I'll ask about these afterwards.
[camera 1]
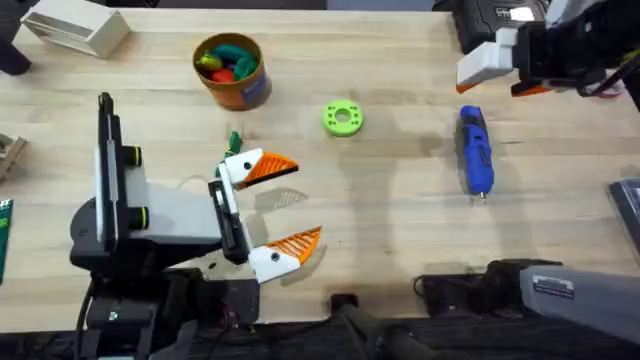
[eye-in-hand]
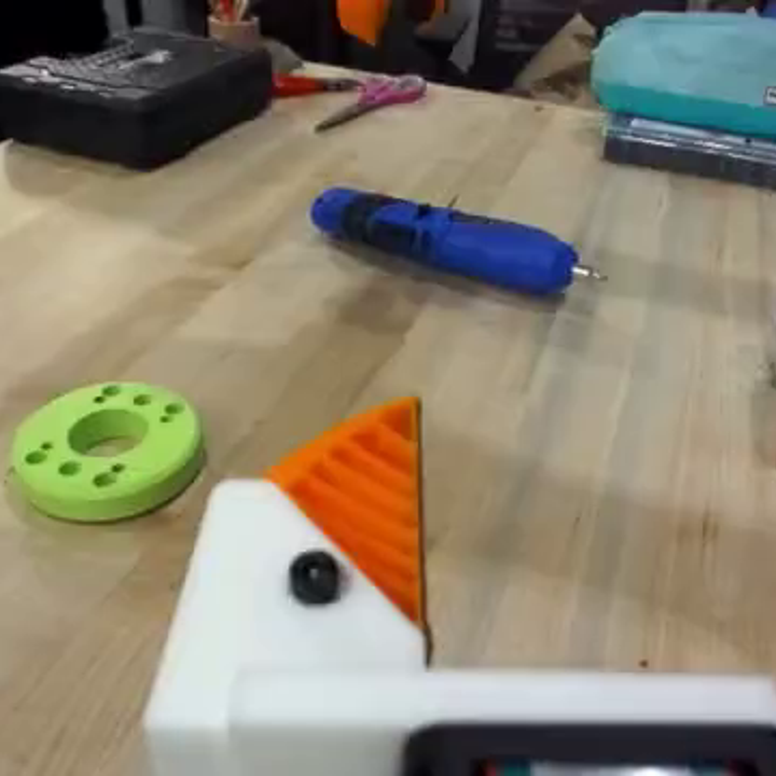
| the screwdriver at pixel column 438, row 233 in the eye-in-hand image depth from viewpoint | 562 millimetres |
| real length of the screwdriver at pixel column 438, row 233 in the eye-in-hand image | 225 millimetres |
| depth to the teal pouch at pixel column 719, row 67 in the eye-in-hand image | 740 millimetres |
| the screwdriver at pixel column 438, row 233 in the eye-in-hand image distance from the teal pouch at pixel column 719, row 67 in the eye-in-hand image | 376 millimetres |
